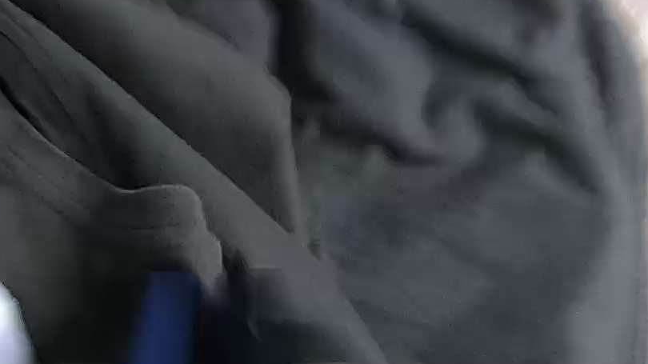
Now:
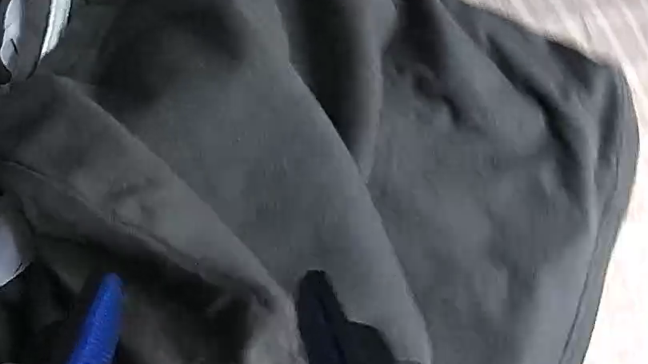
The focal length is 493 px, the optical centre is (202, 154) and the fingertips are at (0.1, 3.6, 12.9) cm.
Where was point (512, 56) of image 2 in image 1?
[439, 21]
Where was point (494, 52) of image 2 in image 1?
[415, 25]
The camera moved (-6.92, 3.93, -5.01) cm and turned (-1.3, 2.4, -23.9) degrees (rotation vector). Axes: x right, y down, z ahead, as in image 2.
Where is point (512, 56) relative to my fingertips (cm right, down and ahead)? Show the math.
Same point in image 1: (439, 21)
Lens distortion: too large to triangulate
Estimated depth ≈ 23.3 cm
Right of the camera ≈ 17.4 cm
Down from the camera ≈ -5.5 cm
From the fingertips = (right, down, depth) − fingertips = (17.4, -5.5, 23.3) − (0.1, 3.6, 12.9) = (17.3, -9.1, 10.4) cm
If I closed now, would that point be between the fingertips? no
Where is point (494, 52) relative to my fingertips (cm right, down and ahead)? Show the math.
Same point in image 1: (415, 25)
Lens distortion: too large to triangulate
Estimated depth ≈ 23.6 cm
Right of the camera ≈ 16.3 cm
Down from the camera ≈ -5.7 cm
From the fingertips = (right, down, depth) − fingertips = (16.3, -5.7, 23.6) − (0.1, 3.6, 12.9) = (16.2, -9.3, 10.7) cm
If I closed now, would that point be between the fingertips? no
